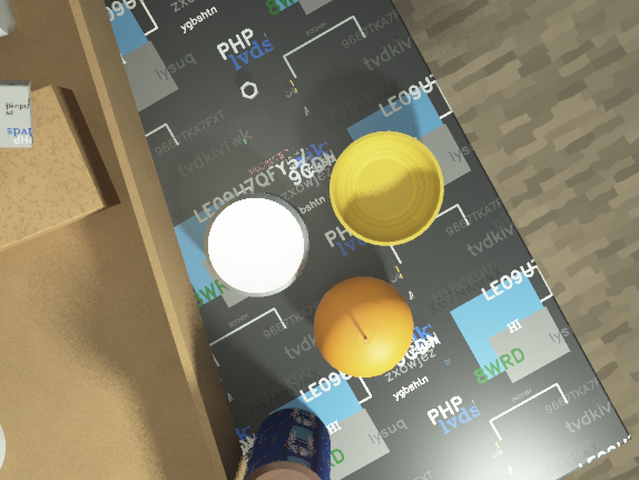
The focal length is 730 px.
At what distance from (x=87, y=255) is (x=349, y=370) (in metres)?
0.243

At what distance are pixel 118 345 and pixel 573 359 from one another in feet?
1.292

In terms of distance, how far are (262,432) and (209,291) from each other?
0.126m

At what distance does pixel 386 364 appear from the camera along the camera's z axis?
0.571 meters

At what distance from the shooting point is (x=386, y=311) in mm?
562

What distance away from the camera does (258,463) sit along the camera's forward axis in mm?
534

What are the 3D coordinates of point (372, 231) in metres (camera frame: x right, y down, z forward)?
(0.044, -0.007, 0.606)

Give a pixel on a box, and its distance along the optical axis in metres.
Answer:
(3, 189), 0.575 metres

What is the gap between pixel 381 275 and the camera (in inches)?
24.72

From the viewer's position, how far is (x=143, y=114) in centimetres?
61.8

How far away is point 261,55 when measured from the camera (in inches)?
24.04

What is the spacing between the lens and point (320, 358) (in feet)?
2.088

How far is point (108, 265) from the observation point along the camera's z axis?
62.9cm

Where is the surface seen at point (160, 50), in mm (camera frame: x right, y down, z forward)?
(-132, -157, 612)
